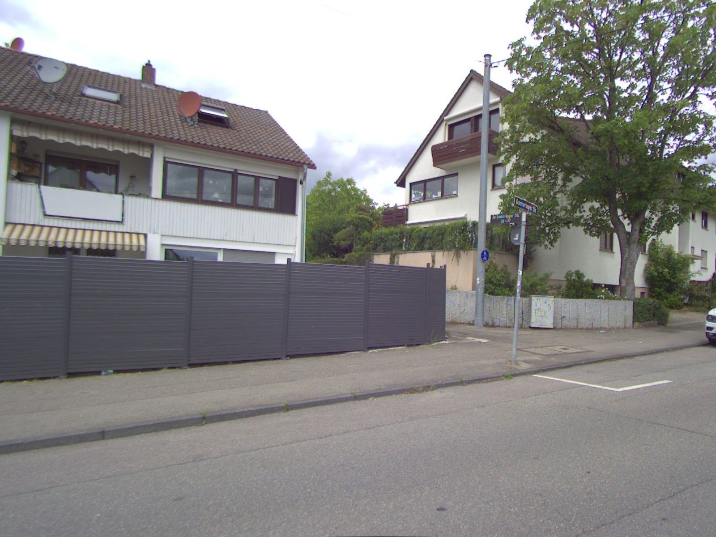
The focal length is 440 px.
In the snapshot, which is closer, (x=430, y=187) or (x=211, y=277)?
(x=211, y=277)

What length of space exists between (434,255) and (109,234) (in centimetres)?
1186

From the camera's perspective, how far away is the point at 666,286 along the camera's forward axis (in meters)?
25.5

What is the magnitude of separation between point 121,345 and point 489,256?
45.6 feet

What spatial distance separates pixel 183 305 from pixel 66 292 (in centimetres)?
172

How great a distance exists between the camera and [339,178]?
33.2 metres

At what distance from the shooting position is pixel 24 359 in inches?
276

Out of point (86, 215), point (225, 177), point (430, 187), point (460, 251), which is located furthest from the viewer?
point (430, 187)

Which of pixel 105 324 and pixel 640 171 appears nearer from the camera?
pixel 105 324

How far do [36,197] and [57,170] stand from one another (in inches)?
241

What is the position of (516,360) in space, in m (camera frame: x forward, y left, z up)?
(8.48, -3.12, -1.75)

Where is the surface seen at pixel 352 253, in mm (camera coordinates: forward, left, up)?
(23255, 251, 744)

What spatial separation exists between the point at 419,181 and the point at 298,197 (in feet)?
42.1

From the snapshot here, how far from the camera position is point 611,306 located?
14433mm

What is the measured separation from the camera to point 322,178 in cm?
3242

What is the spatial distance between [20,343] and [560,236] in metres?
18.8

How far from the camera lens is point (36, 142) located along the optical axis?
46.9 ft

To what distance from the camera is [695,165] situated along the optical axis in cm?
1327

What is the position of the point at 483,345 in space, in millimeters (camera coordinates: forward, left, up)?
(10269, -2993, -1745)

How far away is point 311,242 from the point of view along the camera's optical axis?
26.6 m

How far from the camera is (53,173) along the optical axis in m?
14.8

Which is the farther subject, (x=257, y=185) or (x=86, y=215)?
(x=257, y=185)

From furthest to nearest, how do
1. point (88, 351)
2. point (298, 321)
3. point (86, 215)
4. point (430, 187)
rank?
point (430, 187) > point (86, 215) > point (298, 321) > point (88, 351)
